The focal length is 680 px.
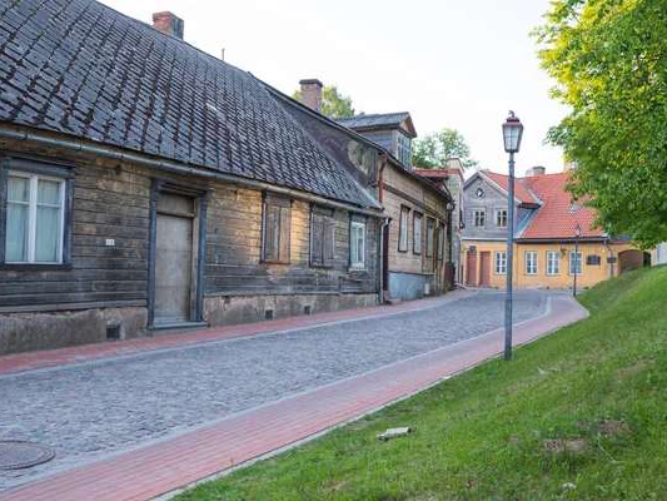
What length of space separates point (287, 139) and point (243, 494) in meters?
16.0

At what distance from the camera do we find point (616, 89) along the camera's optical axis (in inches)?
477

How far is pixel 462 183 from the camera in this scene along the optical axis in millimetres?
43273

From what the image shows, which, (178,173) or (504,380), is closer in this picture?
(504,380)

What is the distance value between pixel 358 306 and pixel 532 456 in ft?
58.7

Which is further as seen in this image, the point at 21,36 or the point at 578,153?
the point at 578,153

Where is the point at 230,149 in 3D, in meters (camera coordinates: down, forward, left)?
(-2.34, 15.80, 2.38)

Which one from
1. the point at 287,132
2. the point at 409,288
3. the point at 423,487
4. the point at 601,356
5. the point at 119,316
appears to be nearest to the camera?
the point at 423,487

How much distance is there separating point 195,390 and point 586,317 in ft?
36.3

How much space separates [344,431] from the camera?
638cm

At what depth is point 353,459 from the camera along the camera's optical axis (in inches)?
197

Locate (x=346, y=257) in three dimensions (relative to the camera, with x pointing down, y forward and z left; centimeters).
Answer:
(21, 2109, -39)

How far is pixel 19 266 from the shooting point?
34.7 ft

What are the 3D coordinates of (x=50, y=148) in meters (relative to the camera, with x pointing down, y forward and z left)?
(-1.65, 10.98, 4.56)

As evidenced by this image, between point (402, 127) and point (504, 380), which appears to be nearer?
point (504, 380)

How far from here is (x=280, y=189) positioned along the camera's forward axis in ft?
54.7

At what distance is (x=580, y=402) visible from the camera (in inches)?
210

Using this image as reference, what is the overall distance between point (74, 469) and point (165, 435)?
44.9 inches

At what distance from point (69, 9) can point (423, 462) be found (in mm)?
14083

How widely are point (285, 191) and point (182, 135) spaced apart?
341cm

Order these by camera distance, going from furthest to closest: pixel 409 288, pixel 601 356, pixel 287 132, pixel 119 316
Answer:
1. pixel 409 288
2. pixel 287 132
3. pixel 119 316
4. pixel 601 356

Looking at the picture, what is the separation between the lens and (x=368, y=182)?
23816 millimetres

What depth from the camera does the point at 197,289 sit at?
48.0 ft
